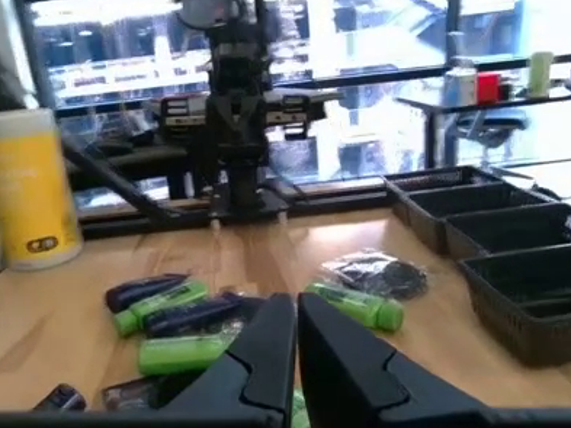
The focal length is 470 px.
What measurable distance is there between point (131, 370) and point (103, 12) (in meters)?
3.341

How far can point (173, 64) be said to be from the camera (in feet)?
10.944

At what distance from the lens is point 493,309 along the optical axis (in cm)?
40.1

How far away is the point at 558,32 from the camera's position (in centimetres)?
363.1

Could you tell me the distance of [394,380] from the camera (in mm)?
65

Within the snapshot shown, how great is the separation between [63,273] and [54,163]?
0.150 metres

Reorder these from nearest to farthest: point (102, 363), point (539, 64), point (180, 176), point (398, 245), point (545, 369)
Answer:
point (545, 369) → point (102, 363) → point (398, 245) → point (180, 176) → point (539, 64)

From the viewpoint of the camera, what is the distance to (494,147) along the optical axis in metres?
3.426

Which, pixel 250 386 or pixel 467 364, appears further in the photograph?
pixel 467 364

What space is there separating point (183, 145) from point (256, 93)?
1.889 feet

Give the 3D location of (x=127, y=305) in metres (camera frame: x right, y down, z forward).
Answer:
(-0.168, 0.097, 0.489)

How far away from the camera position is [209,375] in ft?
0.216

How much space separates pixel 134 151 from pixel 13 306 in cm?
61.8

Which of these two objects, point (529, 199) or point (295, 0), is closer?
point (529, 199)

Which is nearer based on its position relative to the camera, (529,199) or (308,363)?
(308,363)

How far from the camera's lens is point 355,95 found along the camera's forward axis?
3.593m

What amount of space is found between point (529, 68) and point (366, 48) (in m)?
1.368

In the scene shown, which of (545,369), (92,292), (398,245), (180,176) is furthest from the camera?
(180,176)

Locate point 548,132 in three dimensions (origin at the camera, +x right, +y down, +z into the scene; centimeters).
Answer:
(201.2, -62.2, 375.8)

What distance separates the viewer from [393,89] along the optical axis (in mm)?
3593

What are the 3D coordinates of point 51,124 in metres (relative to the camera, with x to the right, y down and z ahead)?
(-0.316, -0.122, 0.621)

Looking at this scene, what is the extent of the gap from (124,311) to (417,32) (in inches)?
139.46

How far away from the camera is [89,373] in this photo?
40.0cm
